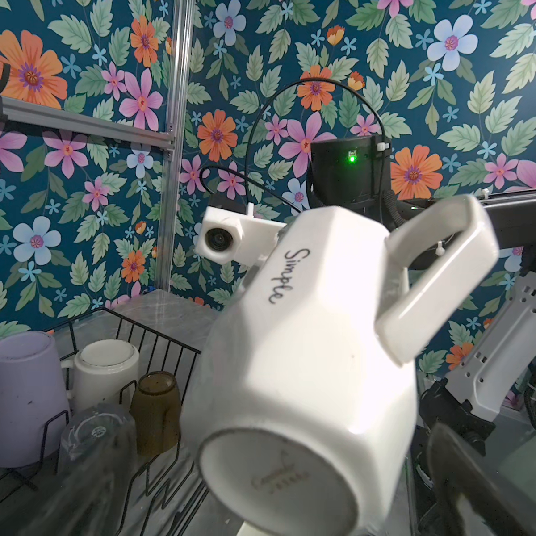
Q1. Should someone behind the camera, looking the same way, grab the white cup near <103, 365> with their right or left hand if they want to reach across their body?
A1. Right.

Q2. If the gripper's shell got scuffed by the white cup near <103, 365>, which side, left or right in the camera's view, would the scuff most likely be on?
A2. Left.

